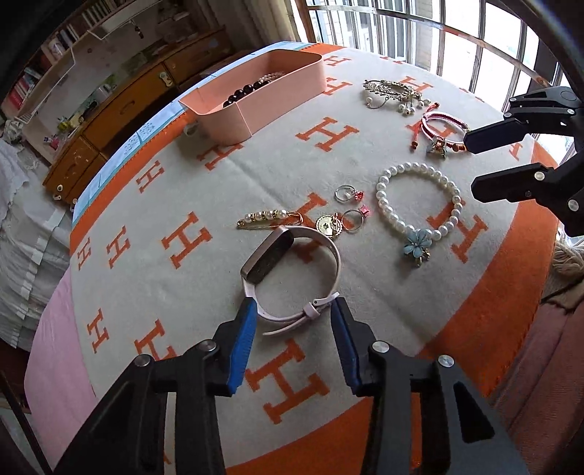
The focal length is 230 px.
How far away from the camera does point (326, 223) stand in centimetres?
16.0

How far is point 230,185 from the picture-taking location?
0.203 metres

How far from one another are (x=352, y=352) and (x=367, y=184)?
0.439ft

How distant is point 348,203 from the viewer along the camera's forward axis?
0.544 feet

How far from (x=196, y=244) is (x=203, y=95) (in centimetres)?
23.4

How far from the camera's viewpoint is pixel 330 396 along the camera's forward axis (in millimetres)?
117

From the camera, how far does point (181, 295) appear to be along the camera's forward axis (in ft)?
0.557

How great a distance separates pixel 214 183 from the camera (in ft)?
0.688

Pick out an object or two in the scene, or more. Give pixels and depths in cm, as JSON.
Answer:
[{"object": "worktop", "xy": [182, 277], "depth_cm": 17.6}, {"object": "pearl pin", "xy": [268, 217], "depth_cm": 17.2}, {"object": "pink watch", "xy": [292, 270], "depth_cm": 15.6}, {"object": "gold charm", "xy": [328, 225], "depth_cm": 15.9}]

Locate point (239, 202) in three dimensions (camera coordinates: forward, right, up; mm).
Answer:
(191, -44, 40)

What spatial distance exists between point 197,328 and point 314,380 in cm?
9.5

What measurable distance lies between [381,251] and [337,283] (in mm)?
41

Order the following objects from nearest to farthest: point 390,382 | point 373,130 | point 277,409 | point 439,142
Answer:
point 390,382
point 277,409
point 439,142
point 373,130

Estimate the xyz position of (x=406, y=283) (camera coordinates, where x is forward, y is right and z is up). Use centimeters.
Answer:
(13.3, 7.6, -2.4)

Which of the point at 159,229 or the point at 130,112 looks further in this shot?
the point at 130,112

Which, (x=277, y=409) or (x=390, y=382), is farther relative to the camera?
(x=277, y=409)

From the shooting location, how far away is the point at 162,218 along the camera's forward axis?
212mm

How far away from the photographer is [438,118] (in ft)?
0.592
